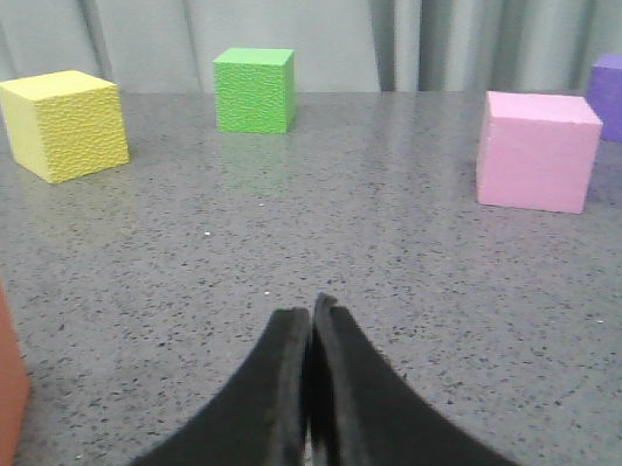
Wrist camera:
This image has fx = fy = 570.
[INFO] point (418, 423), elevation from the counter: 10.6 centimeters
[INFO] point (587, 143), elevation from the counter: 4.7 centimeters
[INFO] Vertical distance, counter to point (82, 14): 7.8 centimeters
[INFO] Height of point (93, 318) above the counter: 0.0 centimeters
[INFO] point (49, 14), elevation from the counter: 7.9 centimeters
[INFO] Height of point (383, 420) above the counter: 10.6 centimeters
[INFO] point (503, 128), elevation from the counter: 5.2 centimeters
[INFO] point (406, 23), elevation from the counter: 6.9 centimeters
